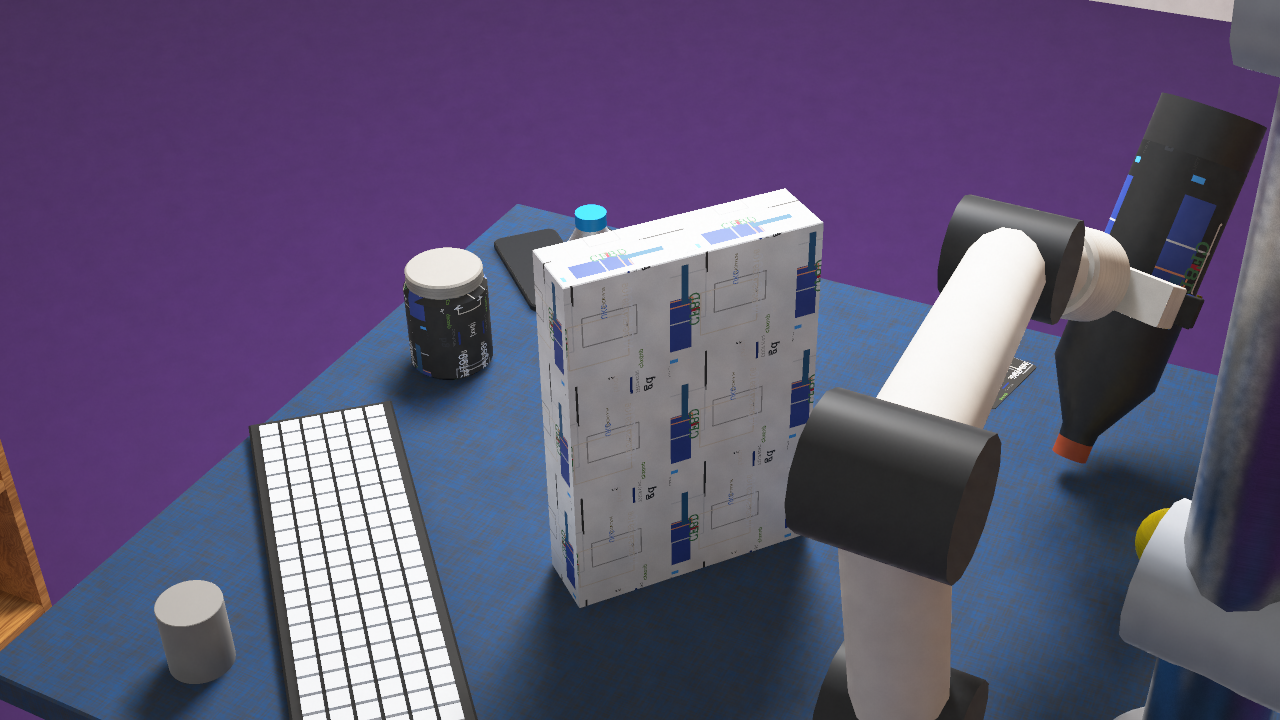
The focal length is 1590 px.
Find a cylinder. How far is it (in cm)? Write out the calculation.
Location: (195, 631)
Opposite edges: (183, 582), (207, 681)
Span in the image = √((207 - 183)² + (681 - 582)²) = 102 px
Physical span ≈ 7.6 cm
Distance from the camera = focal length · physical span / span in the image = 1590 · 7.6 / 102 = 118.5 cm
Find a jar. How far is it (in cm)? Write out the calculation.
Location: (448, 313)
Opposite edges: (442, 248), (453, 379)
Span in the image = √((453 - 442)² + (379 - 248)²) = 131 px
Physical span ≈ 12.4 cm
Distance from the camera = focal length · physical span / span in the image = 1590 · 12.4 / 131 = 150.5 cm
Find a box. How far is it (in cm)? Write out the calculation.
Location: (675, 388)
Opposite edges: (542, 407), (813, 390)
Span in the image = √((813 - 542)² + (407 - 390)²) = 272 px
Physical span ≈ 21.3 cm
Distance from the camera = focal length · physical span / span in the image = 1590 · 21.3 / 272 = 124.5 cm
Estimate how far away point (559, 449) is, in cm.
118.8
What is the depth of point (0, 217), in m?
3.47
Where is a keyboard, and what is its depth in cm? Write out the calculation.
Location: (354, 572)
Opposite edges: (271, 588), (434, 560)
Span in the image = √((434 - 271)² + (588 - 560)²) = 165 px
Physical span ≈ 12.9 cm
Distance from the camera = focal length · physical span / span in the image = 1590 · 12.9 / 165 = 124.3 cm
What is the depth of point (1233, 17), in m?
0.73
